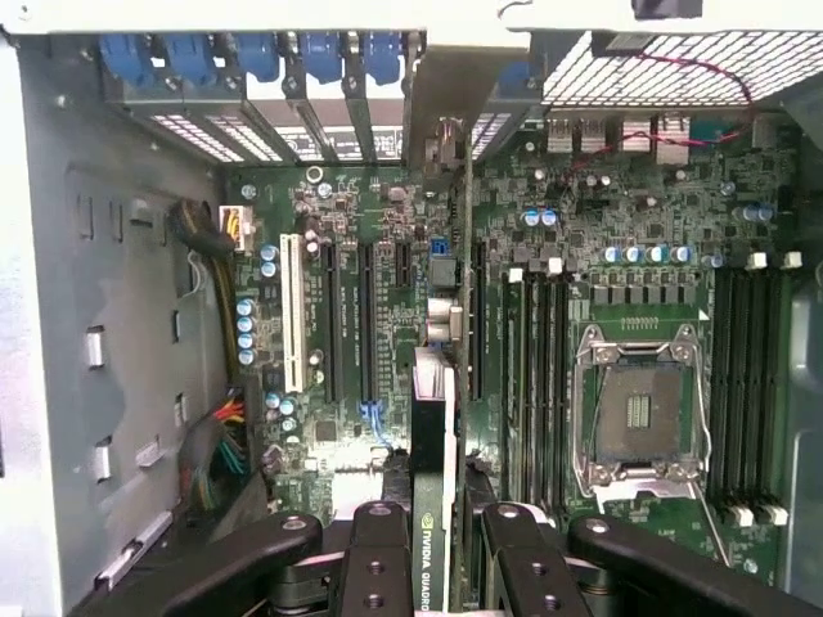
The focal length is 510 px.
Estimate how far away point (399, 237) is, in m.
0.285
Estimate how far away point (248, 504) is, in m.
0.246
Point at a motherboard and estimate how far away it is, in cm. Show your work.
Position in the image: (630, 283)
Edges: (238, 342), (781, 356)
Span in pixels = sqrt((781 - 238)^2 + (356 - 342)^2) = 543 px
True span: about 31.2 cm
Distance from the camera = focal length * true span / span in pixels = 510 * 31.2 / 543 = 29.3 cm
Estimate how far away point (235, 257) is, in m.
0.283
